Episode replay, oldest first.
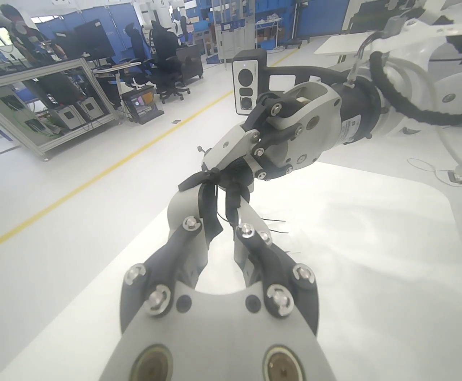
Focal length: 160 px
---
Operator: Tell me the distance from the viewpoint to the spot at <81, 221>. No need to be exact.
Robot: 1.3 m
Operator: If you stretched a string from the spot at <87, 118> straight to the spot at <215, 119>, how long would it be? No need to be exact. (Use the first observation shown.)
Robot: 1.9 m
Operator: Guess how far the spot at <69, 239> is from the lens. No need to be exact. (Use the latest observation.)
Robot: 1.2 m
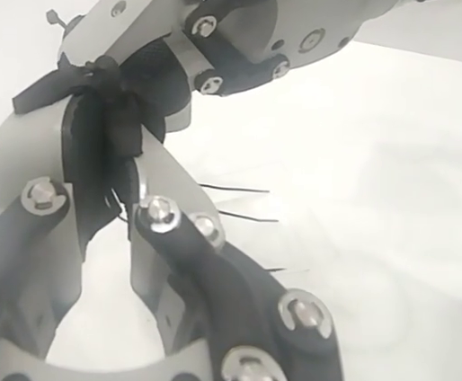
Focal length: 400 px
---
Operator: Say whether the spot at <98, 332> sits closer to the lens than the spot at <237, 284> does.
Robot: no
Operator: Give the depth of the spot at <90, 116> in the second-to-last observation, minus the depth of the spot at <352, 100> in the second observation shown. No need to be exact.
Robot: 1.9 m
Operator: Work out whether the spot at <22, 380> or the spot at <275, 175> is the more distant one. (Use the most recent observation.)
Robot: the spot at <275, 175>
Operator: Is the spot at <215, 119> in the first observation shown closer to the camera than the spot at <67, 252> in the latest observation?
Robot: no
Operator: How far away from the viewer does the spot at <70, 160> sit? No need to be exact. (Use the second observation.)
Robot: 0.1 m
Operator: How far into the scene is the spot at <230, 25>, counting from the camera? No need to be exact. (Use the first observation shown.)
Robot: 4.0 m
